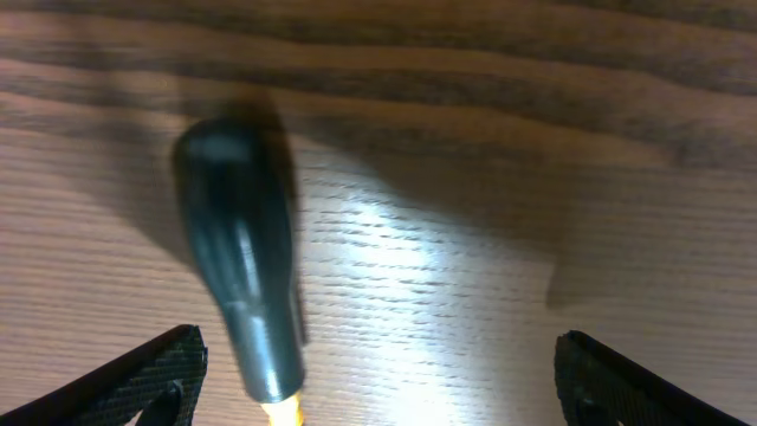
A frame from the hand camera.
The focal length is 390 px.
Prompt: Identify whether the screwdriver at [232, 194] is left or right of the gripper in the image.
Response: left

Prompt: In the end effector's frame, what's the up/down move from the current aim to the screwdriver? Report lengths in metres.
Response: up 0.041

Prompt: Compute the depth of the screwdriver in camera coordinates. Report lengths in metres.
Response: 0.078

